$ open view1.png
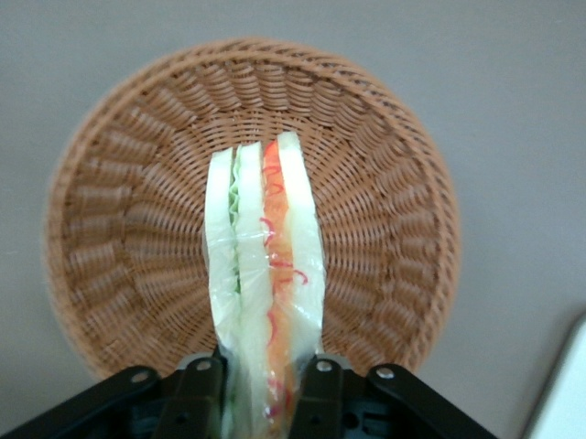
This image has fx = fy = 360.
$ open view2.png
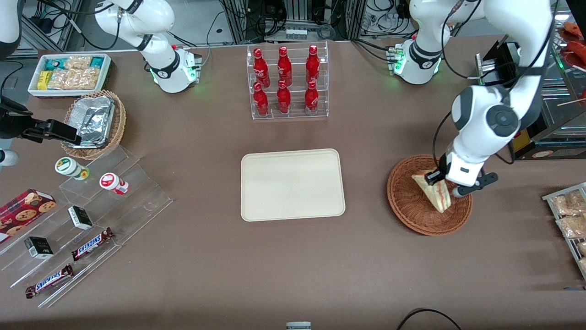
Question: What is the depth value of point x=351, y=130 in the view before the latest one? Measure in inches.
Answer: About 10.7 inches

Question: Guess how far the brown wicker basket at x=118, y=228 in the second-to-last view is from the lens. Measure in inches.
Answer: About 11.2 inches

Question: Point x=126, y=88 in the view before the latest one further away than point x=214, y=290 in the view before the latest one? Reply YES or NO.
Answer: YES

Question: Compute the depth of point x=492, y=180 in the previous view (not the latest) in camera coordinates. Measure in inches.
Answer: About 11.9 inches

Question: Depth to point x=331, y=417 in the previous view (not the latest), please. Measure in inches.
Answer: About 3.4 inches

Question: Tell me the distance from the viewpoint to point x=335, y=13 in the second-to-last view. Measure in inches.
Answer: About 11.2 inches

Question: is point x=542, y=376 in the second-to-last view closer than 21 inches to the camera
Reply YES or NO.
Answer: YES

